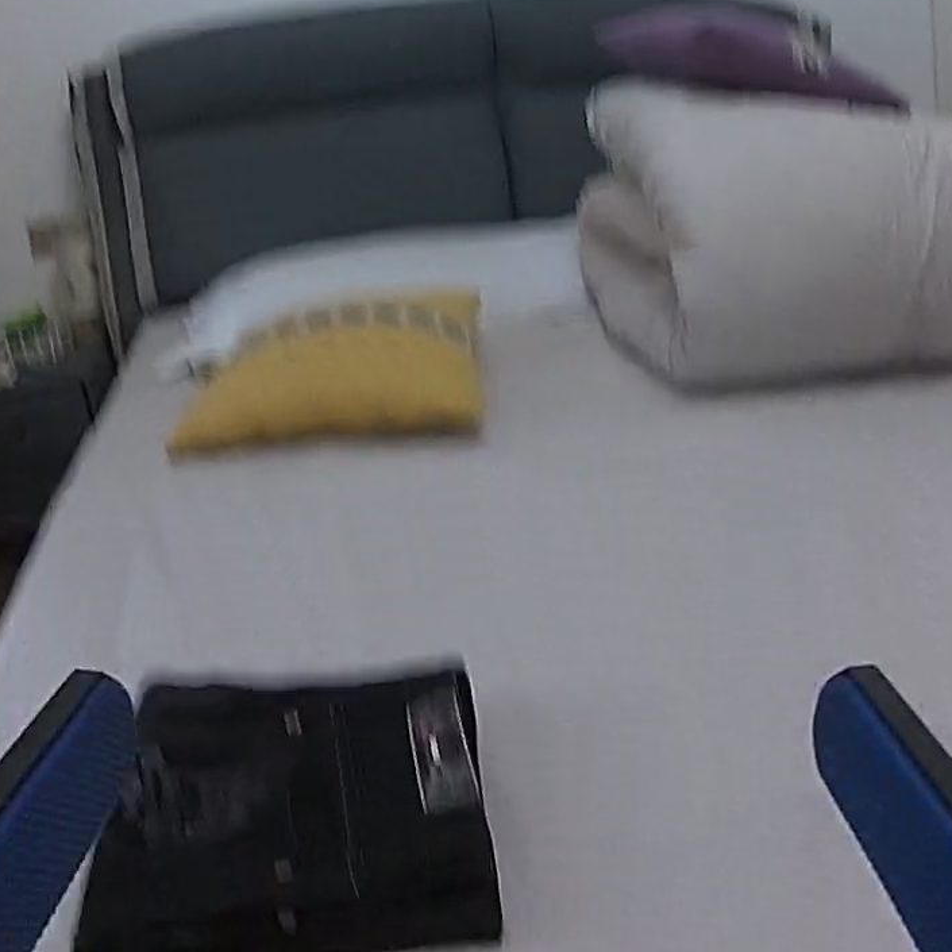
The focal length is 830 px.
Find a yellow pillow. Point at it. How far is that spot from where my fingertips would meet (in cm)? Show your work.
Where the fingertips would meet: pixel (479, 660), depth ≈ 12.9 cm
Yellow pillow: pixel (382, 362), depth ≈ 109.2 cm
Forward = object depth − fingertip depth = 109.2 − 12.9 = 96.3 cm
Right of the fingertips ≈ -12.0 cm
Down from the fingertips ≈ -13.0 cm
Total distance = √(forward² + right² + down²) = √(96.3² + (-12.0)² + (-13.0)²) = 97.9 cm
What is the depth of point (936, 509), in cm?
74.4
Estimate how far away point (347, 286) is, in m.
1.623
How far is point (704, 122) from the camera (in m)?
1.061
